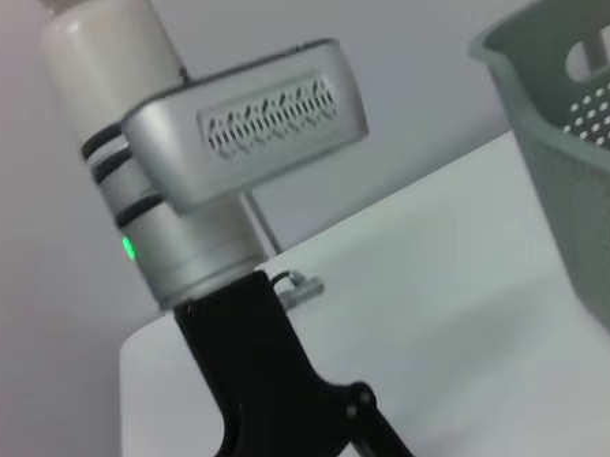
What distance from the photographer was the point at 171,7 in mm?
748

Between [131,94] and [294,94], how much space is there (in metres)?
0.079

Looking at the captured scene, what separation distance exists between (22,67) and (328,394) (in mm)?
476

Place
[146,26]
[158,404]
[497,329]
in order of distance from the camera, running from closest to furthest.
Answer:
1. [146,26]
2. [497,329]
3. [158,404]

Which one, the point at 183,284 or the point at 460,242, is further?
the point at 460,242

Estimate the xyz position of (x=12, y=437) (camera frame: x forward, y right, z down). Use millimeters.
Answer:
(877, -303, 218)

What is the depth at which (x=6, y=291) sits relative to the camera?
0.816 meters

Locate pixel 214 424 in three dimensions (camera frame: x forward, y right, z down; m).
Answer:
(0.644, -0.070, 0.153)

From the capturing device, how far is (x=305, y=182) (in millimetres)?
847

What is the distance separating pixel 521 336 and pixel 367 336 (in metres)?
0.134

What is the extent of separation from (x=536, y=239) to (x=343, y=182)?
25.5cm

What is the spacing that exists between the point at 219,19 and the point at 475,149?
1.000 feet

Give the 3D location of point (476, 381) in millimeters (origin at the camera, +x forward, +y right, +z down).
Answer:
(541, 114, 102)

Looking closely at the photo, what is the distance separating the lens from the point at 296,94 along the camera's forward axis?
361mm

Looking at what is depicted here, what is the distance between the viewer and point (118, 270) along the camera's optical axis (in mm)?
833

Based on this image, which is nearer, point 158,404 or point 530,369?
point 530,369

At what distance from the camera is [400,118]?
2.781 feet

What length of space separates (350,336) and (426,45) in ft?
1.070

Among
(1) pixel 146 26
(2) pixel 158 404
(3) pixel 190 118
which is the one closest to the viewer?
(3) pixel 190 118

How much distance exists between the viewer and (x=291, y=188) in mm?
845

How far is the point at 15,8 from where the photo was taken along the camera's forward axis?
0.720 meters

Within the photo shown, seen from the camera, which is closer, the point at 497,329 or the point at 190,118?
the point at 190,118

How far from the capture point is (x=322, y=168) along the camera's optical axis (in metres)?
0.847
